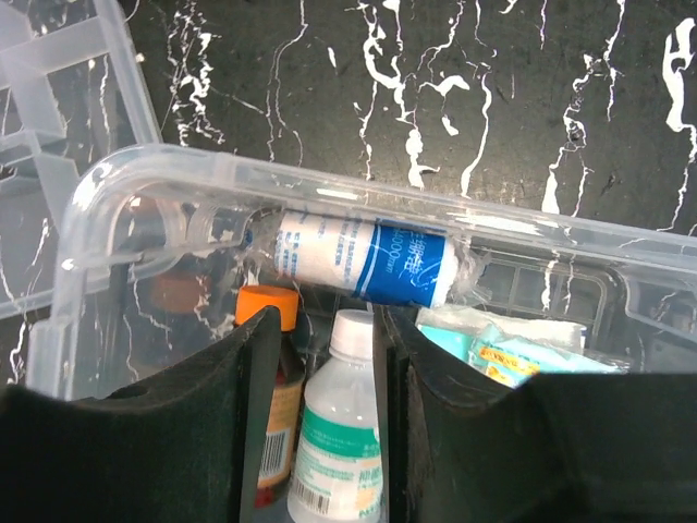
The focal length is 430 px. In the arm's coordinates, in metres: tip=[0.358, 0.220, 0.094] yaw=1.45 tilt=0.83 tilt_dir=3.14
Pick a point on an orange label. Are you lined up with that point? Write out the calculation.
Orange label: pixel (277, 457)
Where the gripper would land, going straight down: (343, 294)
Offset right in the image ≈ -0.028 m
Offset up in the image ≈ -0.074 m
Image right, in the arm's axes = (cos(yaw), sin(yaw)) = (cos(1.45), sin(1.45)) = (0.121, 0.993)
Image up, in the arm's axes = (-sin(yaw), cos(yaw)) = (-0.993, 0.121)
Move = offset right × image right + offset up × image up = -0.028 × (0.121, 0.993) + (-0.074) × (-0.993, 0.121) = (0.070, -0.037) m
Goal = tip + move = (0.358, 0.220) + (0.070, -0.037) = (0.428, 0.183) m
Length of the move = √(0.070² + (-0.037)²) = 0.079 m
Lined up (within 0.02 m)? 0.079 ≥ 0.02, so no
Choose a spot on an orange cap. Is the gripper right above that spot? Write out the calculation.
Orange cap: pixel (255, 296)
Where the gripper would land, going straight down: (343, 294)
Offset right in the image ≈ -0.037 m
Offset up in the image ≈ 0.001 m
Image right, in the arm's axes = (cos(yaw), sin(yaw)) = (cos(1.45), sin(1.45)) = (0.121, 0.993)
Image up, in the arm's axes = (-sin(yaw), cos(yaw)) = (-0.993, 0.121)
Move = offset right × image right + offset up × image up = -0.037 × (0.121, 0.993) + 0.001 × (-0.993, 0.121) = (-0.005, -0.037) m
Goal = tip + move = (0.358, 0.220) + (-0.005, -0.037) = (0.353, 0.183) m
Length of the move = √((-0.005)² + (-0.037)²) = 0.037 m
Lined up (within 0.02 m)? 0.037 ≥ 0.02, so no
